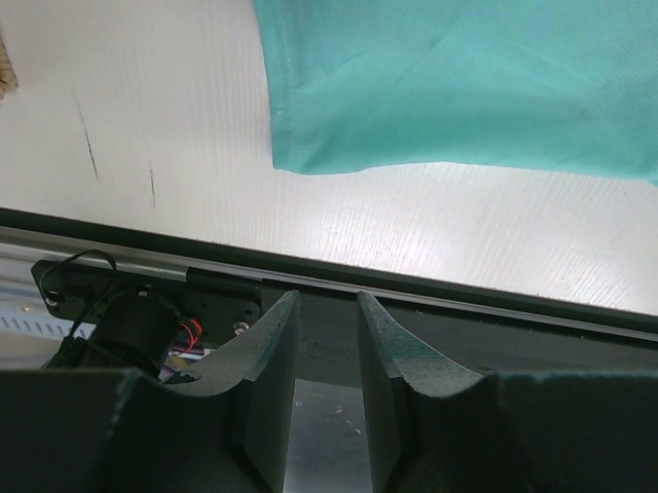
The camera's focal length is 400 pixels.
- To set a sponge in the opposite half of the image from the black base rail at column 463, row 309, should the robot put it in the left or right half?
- Left.
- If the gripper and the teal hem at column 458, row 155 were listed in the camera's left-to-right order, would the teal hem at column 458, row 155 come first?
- No.
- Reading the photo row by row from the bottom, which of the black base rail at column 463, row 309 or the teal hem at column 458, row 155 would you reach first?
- The black base rail.
